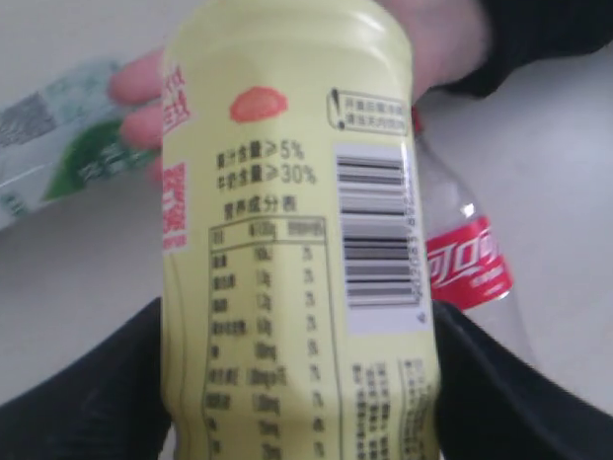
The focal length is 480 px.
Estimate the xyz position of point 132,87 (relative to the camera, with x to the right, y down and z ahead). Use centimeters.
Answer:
(-7.5, -6.2, 20.9)

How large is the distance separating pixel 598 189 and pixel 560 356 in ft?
0.464

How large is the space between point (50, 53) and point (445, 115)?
0.278 m

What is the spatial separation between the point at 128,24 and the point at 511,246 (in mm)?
315

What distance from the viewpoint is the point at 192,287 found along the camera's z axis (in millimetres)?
80

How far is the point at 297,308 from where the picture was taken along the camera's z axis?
0.071 m

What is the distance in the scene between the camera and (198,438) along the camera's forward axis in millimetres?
65

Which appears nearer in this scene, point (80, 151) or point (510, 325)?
point (80, 151)

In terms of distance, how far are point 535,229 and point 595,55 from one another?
0.174 m

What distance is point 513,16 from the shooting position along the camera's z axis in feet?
0.862

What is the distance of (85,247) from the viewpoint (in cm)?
29.1

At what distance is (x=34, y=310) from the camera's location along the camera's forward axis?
279 mm

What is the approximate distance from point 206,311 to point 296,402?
2.0cm

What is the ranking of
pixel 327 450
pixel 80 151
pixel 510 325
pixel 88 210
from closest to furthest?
pixel 327 450
pixel 80 151
pixel 88 210
pixel 510 325

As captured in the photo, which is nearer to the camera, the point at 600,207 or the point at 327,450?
the point at 327,450

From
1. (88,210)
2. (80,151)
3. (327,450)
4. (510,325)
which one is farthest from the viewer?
(510,325)

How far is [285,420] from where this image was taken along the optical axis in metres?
0.067

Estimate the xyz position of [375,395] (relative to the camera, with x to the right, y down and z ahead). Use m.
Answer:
(0.010, 0.025, 0.076)

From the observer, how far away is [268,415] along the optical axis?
6.9 centimetres

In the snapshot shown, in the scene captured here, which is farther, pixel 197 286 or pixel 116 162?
pixel 116 162

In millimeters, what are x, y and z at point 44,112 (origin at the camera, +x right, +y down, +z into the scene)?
(-129, -58, 239)

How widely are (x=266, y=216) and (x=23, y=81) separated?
0.290 metres

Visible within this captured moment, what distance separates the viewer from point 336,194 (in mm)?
77
